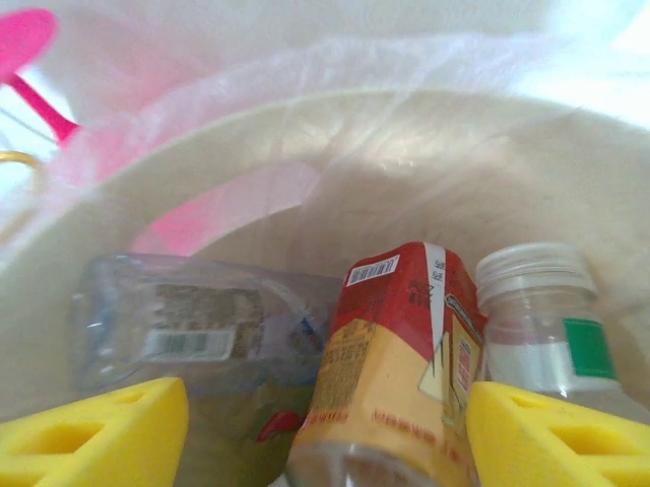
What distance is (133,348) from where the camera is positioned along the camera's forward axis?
130 millimetres

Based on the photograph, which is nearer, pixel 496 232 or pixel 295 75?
pixel 295 75

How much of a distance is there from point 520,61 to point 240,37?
0.169 meters

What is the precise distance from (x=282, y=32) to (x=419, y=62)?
12.6 cm

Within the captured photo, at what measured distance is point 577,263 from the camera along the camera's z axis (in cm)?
13.7

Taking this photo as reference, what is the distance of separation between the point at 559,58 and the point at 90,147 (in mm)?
155

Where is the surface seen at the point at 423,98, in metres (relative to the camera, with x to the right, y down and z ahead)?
(0.032, -0.048, 0.130)

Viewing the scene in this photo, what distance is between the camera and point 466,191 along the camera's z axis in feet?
0.505

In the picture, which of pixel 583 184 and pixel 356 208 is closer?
pixel 583 184

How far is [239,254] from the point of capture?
192mm

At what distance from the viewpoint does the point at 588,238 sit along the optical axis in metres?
0.134

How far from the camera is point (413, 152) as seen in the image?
14.8 cm

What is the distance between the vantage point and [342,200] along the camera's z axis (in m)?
0.178

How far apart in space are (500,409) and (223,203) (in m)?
0.127

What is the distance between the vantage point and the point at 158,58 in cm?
25.6

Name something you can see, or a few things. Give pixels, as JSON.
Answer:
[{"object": "clear bottle", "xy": [184, 325]}]

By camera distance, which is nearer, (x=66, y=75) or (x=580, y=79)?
(x=580, y=79)

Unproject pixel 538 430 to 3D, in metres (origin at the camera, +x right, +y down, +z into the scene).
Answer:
(0.036, 0.031, 0.067)
